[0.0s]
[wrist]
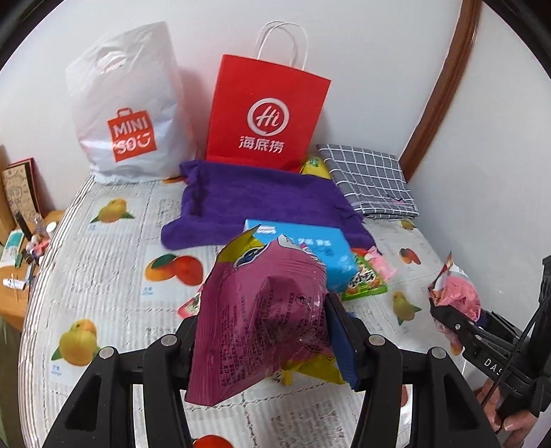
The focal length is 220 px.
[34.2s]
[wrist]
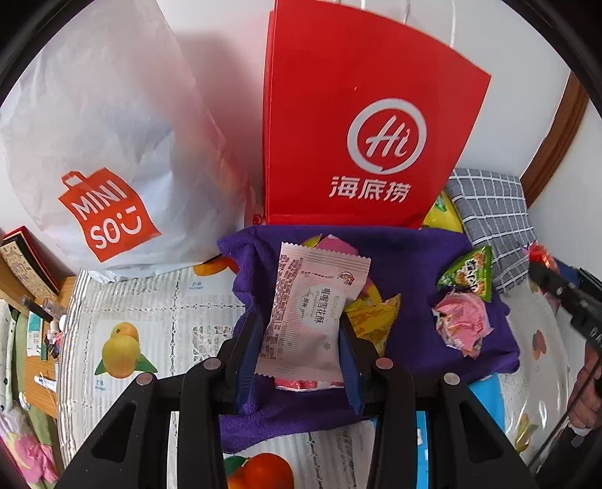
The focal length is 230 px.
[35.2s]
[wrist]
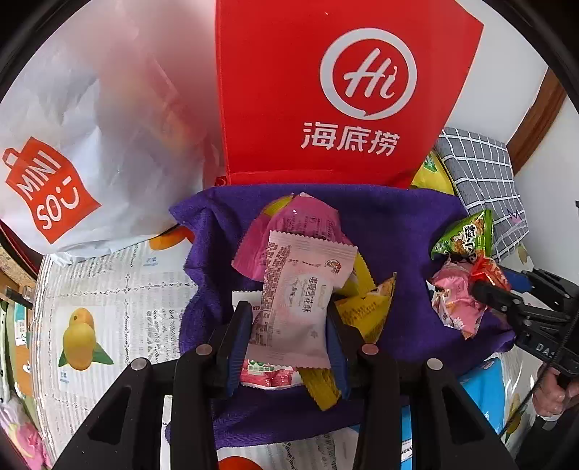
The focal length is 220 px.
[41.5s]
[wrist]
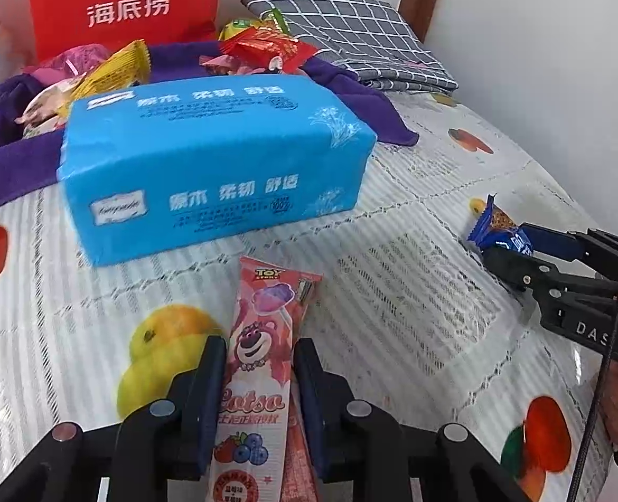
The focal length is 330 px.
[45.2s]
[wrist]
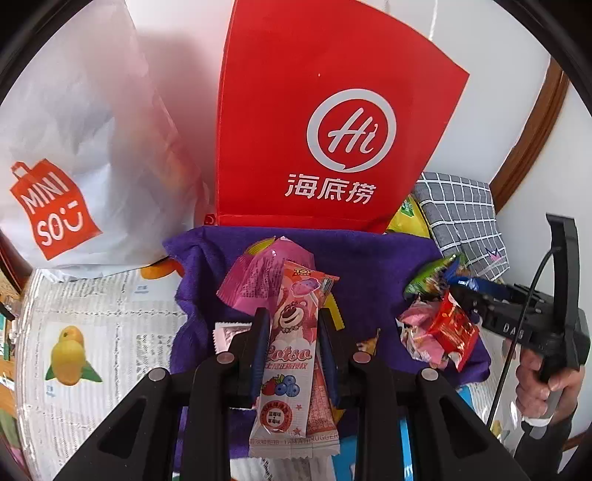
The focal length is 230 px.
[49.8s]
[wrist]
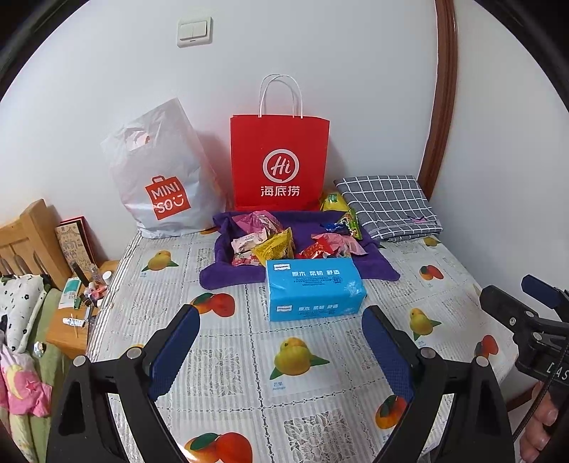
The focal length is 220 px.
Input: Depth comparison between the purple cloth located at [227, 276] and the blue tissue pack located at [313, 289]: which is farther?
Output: purple cloth
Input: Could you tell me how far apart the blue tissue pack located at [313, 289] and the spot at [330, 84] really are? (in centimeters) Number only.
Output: 53
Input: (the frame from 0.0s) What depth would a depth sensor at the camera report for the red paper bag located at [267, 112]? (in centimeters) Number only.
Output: 41
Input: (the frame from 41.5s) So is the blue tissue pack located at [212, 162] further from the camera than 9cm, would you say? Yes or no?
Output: yes
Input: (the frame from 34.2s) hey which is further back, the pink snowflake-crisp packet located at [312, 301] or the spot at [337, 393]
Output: spot at [337, 393]
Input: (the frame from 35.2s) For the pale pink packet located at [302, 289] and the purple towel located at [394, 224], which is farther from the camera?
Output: purple towel
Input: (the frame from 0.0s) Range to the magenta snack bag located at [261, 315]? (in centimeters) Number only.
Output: 9
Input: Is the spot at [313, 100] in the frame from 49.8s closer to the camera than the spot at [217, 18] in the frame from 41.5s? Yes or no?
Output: no
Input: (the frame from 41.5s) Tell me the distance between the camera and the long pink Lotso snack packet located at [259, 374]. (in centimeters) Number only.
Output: 10
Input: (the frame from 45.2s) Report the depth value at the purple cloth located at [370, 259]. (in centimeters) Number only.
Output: 29
